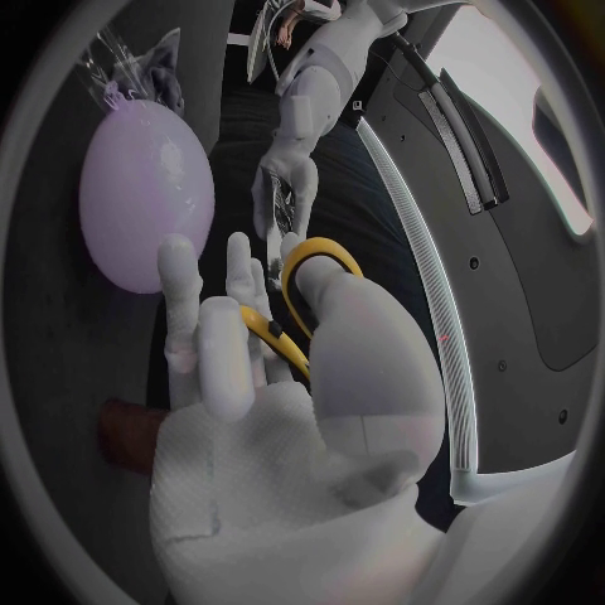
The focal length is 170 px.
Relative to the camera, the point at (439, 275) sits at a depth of 4 ft.
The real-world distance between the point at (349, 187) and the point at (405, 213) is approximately 2 ft.
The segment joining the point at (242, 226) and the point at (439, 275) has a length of 5 ft.
